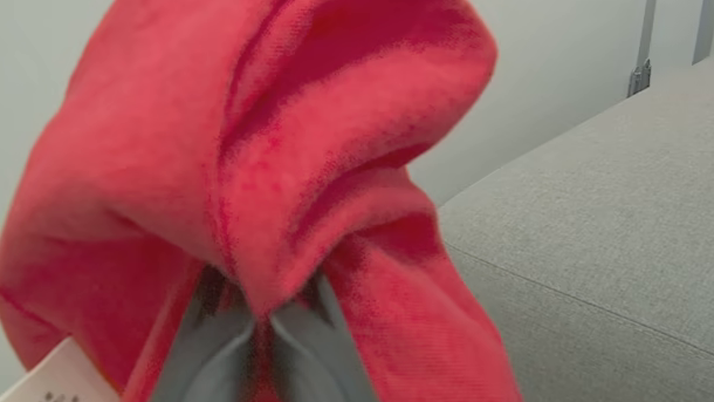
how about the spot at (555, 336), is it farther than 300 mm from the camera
yes
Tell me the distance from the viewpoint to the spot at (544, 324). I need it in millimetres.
489 mm
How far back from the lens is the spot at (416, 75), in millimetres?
106 mm
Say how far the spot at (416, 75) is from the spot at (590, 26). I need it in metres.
1.308 m
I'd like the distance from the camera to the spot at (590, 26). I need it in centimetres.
127.5 cm
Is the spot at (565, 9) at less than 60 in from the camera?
yes
